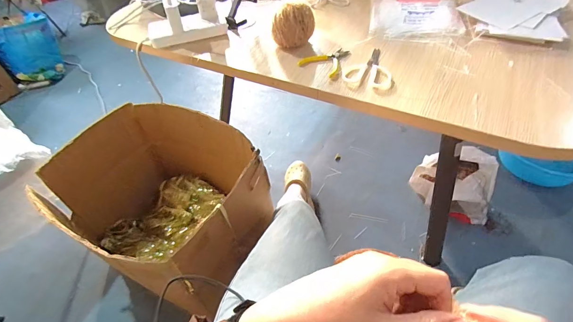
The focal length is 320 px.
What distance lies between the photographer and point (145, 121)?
1.087 metres

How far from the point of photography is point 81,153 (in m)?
0.969

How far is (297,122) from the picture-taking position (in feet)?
5.602

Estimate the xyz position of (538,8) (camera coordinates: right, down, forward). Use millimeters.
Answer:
(576, -348, 746)

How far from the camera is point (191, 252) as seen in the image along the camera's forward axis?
728mm

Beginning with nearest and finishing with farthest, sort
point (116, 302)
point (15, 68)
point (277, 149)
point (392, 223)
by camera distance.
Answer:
point (116, 302), point (392, 223), point (277, 149), point (15, 68)

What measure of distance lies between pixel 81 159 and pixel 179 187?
0.344 metres

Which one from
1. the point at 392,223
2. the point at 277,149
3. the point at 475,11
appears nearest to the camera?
the point at 475,11

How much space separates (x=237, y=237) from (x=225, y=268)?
0.085 m

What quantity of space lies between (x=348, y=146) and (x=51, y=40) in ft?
6.533

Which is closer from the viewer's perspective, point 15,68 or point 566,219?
point 566,219

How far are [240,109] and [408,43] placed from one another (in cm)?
118.4

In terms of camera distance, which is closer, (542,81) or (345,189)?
(542,81)

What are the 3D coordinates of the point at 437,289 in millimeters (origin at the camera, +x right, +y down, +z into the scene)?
(114, 97, 243)

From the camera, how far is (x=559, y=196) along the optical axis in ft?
4.498

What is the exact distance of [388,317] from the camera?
0.235 metres

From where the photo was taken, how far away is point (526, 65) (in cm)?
64.2

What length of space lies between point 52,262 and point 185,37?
1.024 m

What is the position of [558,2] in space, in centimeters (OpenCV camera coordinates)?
(62.7, -36.6, 75.7)

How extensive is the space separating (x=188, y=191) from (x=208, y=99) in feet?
3.050

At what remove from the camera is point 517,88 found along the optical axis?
0.596 meters

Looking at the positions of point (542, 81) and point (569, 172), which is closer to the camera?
point (542, 81)

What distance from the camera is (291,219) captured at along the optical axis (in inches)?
27.93
